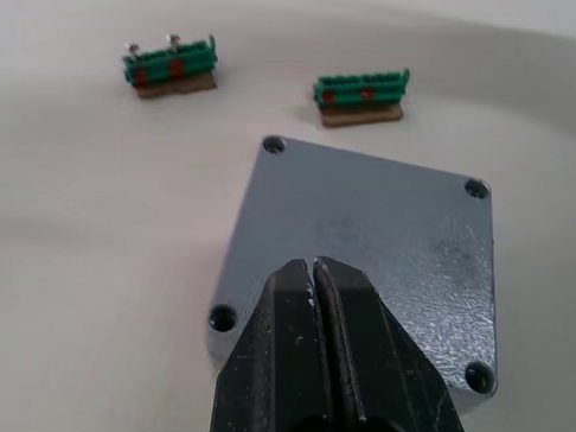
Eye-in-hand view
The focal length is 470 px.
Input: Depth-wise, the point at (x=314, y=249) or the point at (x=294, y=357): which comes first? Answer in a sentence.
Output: In the comparison between the point at (x=314, y=249) and the point at (x=294, y=357), the closer to the camera is the point at (x=294, y=357).
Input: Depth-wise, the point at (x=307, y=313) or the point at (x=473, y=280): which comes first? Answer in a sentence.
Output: In the comparison between the point at (x=307, y=313) and the point at (x=473, y=280), the closer to the camera is the point at (x=307, y=313).
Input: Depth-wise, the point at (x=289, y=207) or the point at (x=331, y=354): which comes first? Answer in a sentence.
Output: In the comparison between the point at (x=289, y=207) and the point at (x=331, y=354), the closer to the camera is the point at (x=331, y=354).
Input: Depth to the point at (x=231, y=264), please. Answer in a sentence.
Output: The distance between the lens and the point at (x=231, y=264) is 12.0 cm.
